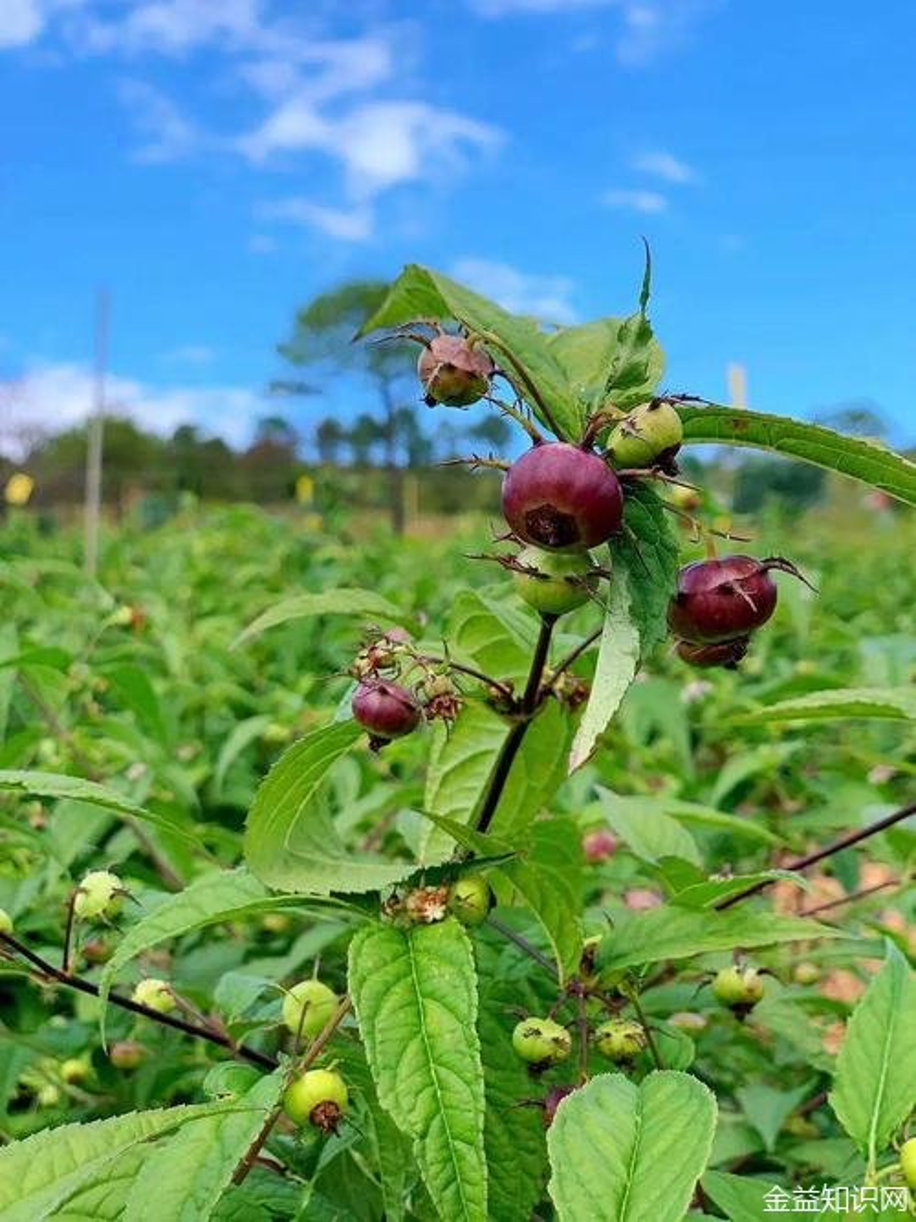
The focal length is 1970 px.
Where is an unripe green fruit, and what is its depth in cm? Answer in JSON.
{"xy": [554, 579], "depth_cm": 34.4}
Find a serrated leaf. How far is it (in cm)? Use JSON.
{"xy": [697, 935], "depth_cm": 39.1}
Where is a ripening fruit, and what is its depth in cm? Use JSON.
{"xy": [724, 598], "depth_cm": 35.5}
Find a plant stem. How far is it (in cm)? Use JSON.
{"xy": [517, 728], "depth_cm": 37.7}
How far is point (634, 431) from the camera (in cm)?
33.4
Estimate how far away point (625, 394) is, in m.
0.346
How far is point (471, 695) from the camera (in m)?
0.384
